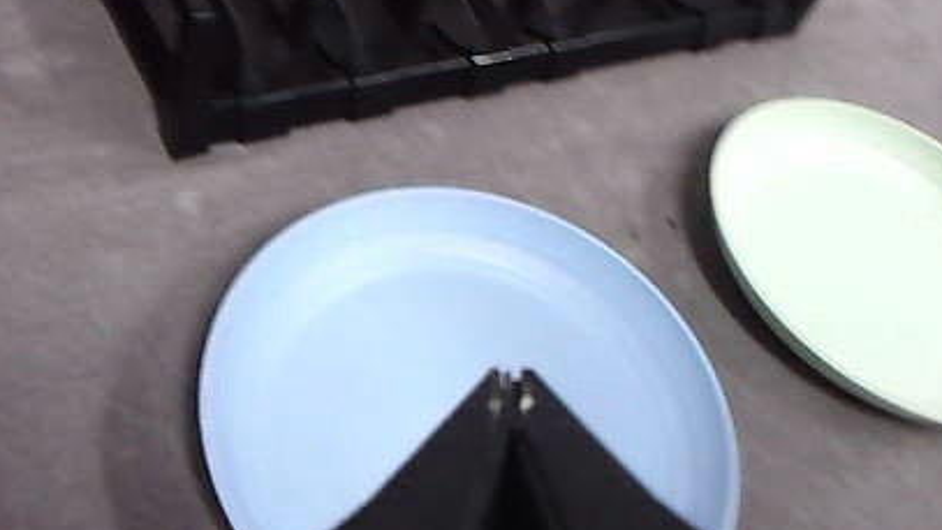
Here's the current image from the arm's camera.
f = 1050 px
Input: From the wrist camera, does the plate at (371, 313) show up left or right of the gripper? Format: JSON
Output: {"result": "left"}
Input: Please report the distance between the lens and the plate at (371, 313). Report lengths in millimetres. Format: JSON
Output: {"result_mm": 411}
